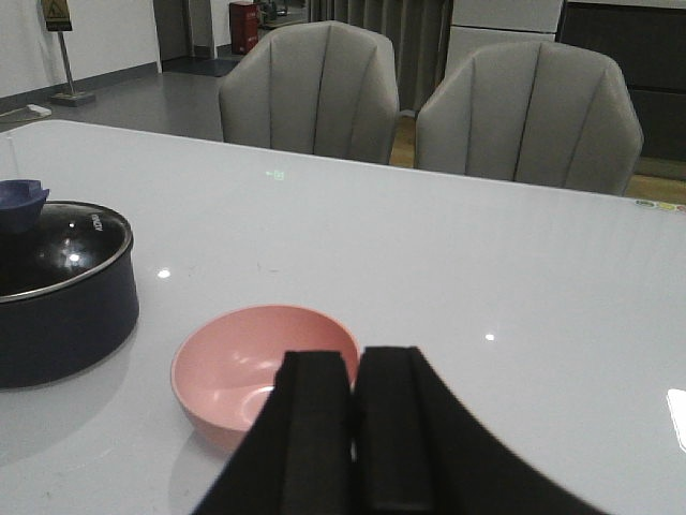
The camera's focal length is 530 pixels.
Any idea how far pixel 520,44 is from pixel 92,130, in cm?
92.0 cm.
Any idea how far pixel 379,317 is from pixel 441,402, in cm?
44.0 cm.
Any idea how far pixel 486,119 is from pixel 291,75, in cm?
49.1 cm.
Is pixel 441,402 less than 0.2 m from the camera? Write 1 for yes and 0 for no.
1
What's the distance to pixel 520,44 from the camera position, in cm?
118.3 cm.
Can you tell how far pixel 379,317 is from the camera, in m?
0.528 m.
